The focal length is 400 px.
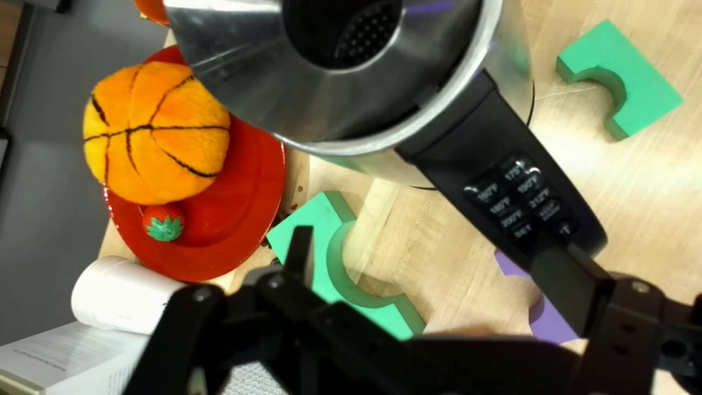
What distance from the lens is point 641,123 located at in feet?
0.886

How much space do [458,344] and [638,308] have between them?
5.2 centimetres

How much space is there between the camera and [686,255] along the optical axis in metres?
0.293

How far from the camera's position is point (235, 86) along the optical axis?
14.7 centimetres

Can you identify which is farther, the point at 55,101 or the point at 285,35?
the point at 55,101

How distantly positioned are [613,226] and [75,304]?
524mm

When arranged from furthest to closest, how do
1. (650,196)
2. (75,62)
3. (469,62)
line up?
(75,62)
(650,196)
(469,62)

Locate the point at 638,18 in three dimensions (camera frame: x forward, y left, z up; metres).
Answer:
(0.300, -0.214, 0.134)

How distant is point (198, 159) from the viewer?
37.4 centimetres

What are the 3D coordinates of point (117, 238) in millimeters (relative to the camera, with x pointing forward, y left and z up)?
(510, 296, -52)

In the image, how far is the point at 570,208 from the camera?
0.155 m

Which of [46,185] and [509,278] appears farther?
[46,185]

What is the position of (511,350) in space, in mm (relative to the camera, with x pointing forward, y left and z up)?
(91, -36, -35)

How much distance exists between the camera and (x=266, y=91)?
14.8 cm

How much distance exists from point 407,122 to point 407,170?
0.041 metres

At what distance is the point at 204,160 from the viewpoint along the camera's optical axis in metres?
0.379

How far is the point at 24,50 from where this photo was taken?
2.065 m

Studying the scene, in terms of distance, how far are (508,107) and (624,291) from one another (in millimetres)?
69

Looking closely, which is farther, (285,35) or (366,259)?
(366,259)

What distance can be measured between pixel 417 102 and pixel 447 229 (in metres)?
0.225

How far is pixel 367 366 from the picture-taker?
77mm

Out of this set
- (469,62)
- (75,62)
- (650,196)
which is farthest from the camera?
(75,62)

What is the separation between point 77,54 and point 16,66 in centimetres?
44.7
